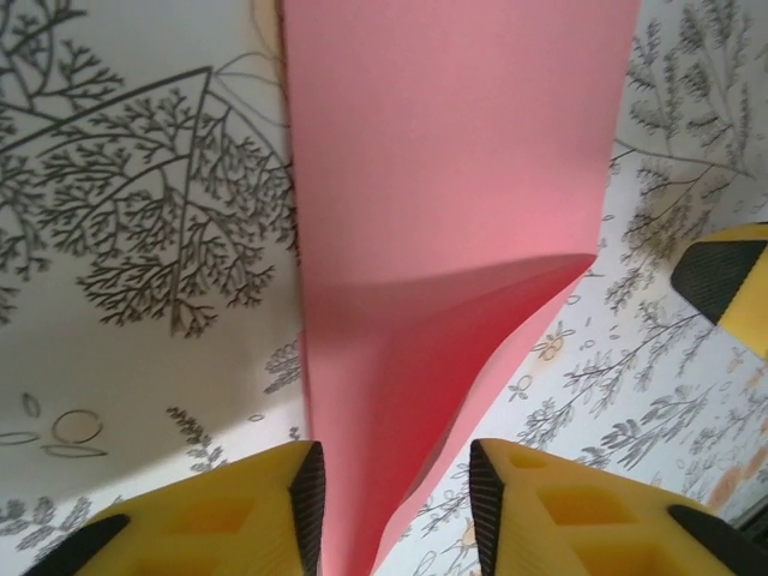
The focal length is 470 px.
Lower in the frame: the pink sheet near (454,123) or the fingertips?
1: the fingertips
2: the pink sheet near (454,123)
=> 1: the fingertips
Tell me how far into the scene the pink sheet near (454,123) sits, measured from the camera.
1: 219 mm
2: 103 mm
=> 2: 103 mm
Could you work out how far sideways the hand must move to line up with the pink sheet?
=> 13 mm right
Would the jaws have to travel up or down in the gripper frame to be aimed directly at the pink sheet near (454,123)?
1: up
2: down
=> 1: up
